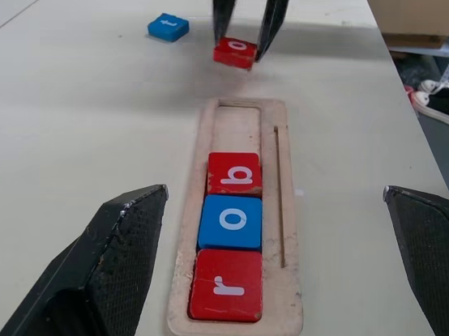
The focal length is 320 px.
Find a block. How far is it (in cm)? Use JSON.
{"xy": [226, 290], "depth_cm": 13.9}
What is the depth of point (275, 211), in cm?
17.6
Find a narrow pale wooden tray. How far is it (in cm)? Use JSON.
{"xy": [235, 124], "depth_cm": 22.6}
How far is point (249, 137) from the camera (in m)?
0.218
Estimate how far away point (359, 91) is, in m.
0.262
